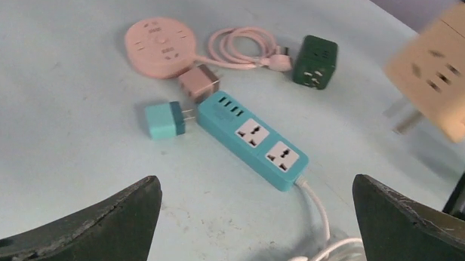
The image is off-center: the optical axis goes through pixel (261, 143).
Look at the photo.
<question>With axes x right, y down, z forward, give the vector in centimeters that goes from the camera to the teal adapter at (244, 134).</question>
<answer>-2.2, -1.1, 41.8</answer>
